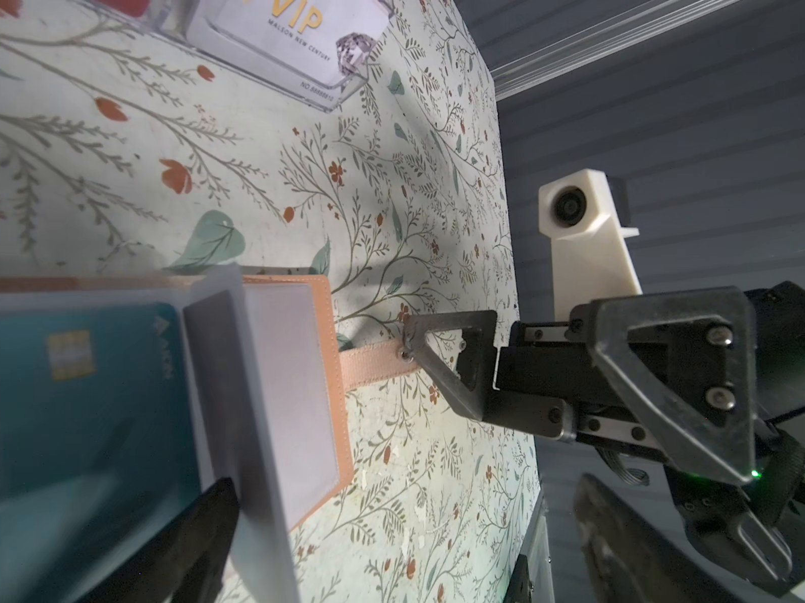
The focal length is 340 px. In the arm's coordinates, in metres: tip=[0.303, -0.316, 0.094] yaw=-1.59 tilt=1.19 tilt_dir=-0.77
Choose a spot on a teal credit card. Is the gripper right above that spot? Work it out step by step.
Teal credit card: at (52, 407)
Spot straight below the gripper: (225, 473)
Error right in the picture ≈ -0.058 m
Error up in the picture ≈ 0.023 m
Picture right, in the arm's axes = (cos(yaw), sin(yaw)) = (cos(-1.59), sin(-1.59)) = (-0.019, -1.000)
Picture up, in the arm's axes = (-sin(yaw), cos(yaw)) = (1.000, -0.019)
Move = error right * picture right + error up * picture up = -0.058 * (-0.019, -1.000) + 0.023 * (1.000, -0.019) = (0.024, 0.058) m
Target = tip + move = (0.303, -0.316) + (0.024, 0.058) = (0.327, -0.258) m
Length of the move = sqrt(0.024^2 + 0.058^2) = 0.063 m
Lined up (within 0.02 m)? 0.063 >= 0.02, so no
